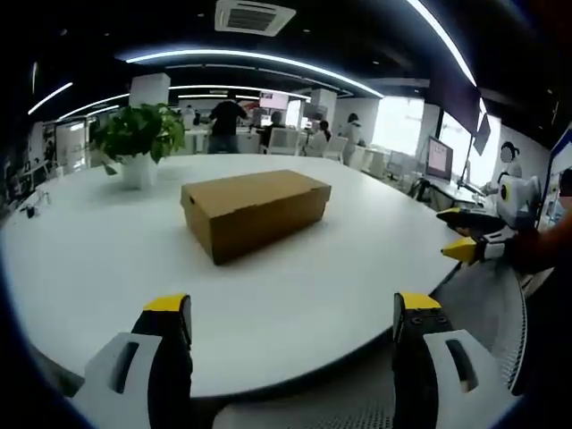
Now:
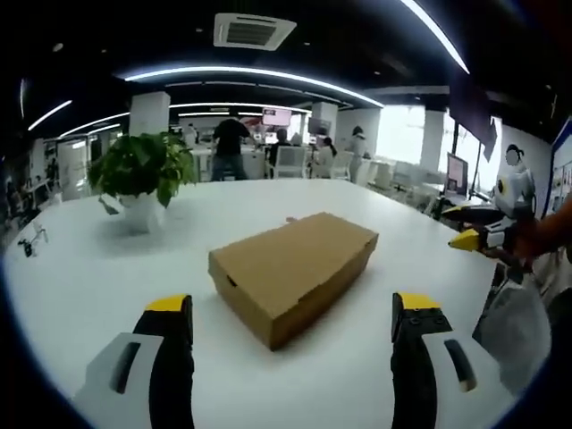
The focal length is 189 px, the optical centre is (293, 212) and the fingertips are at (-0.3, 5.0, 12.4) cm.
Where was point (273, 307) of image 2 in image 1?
[215, 213]
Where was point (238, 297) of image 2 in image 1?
[195, 213]
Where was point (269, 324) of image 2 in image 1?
[208, 225]
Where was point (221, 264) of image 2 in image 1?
[189, 191]
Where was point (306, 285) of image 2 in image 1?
[246, 204]
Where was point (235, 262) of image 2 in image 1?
[200, 190]
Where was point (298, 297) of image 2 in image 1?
[235, 208]
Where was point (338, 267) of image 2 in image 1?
[276, 198]
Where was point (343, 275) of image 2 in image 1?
[286, 211]
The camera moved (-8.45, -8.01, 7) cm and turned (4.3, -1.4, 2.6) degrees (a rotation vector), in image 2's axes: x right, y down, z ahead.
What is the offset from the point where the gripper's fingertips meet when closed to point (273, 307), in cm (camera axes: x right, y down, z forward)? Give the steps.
Match in image 1: (215, 213)
Lens distortion: too large to triangulate
Estimated depth: about 18.8 cm
Right of the camera: about -2.1 cm
Down from the camera: about 10.5 cm
From the fingertips = (right, down, depth) - fingertips = (-2.1, 10.5, 18.8) - (-0.3, 5.0, 12.4) = (-1.8, 5.5, 6.4) cm
Between the fingers? no
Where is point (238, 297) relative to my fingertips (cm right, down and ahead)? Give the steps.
Match in image 1: (195, 213)
Lens distortion: too large to triangulate
Estimated depth: about 22.5 cm
Right of the camera: about -7.3 cm
Down from the camera: about 11.2 cm
From the fingertips = (right, down, depth) - fingertips = (-7.3, 11.2, 22.5) - (-0.3, 5.0, 12.4) = (-7.0, 6.2, 10.1) cm
Between the fingers? no
